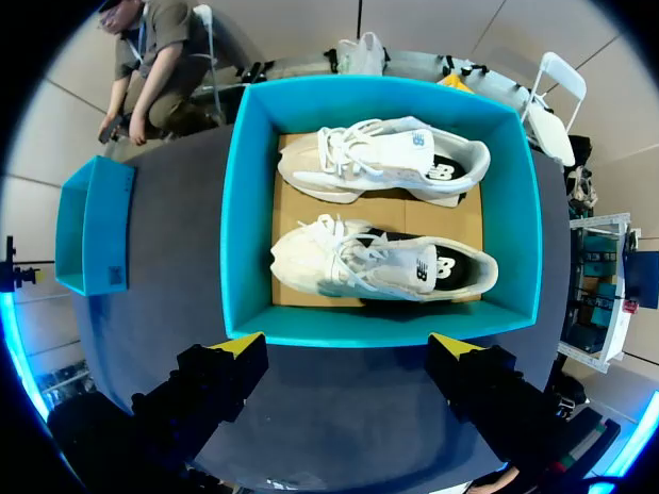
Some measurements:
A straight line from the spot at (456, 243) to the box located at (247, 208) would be 25.6 cm long.
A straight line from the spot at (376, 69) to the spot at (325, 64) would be 39.9 cm long.
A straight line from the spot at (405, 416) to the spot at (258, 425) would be 30.3 cm long.
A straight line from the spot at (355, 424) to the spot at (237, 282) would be 34.8 cm long.
